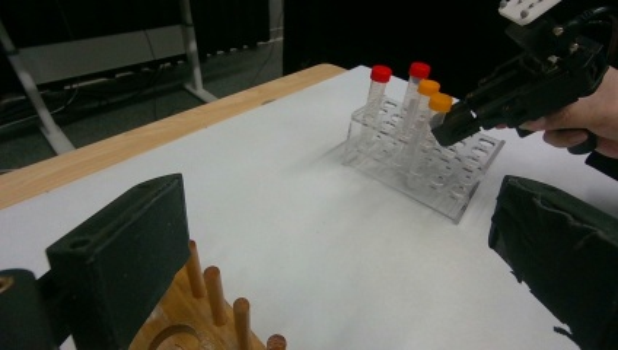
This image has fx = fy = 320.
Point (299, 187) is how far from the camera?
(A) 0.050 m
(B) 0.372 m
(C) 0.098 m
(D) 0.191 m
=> B
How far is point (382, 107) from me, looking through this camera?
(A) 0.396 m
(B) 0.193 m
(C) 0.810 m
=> A
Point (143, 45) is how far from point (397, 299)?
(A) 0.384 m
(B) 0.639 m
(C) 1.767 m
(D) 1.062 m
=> C
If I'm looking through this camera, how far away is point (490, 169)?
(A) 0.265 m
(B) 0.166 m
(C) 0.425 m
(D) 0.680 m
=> C
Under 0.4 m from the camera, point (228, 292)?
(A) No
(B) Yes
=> B
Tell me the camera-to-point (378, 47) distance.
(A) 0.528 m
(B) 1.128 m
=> B
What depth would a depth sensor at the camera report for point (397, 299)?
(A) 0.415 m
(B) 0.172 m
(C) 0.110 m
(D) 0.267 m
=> D
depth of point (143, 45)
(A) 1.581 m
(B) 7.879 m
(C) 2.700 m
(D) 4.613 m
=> A
